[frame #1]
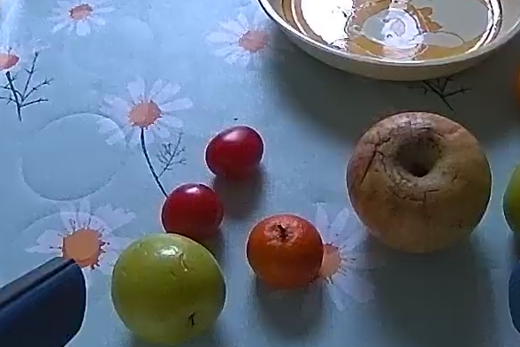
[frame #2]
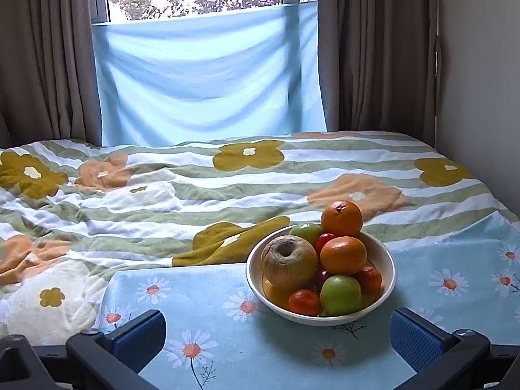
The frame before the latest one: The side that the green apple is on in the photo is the left.
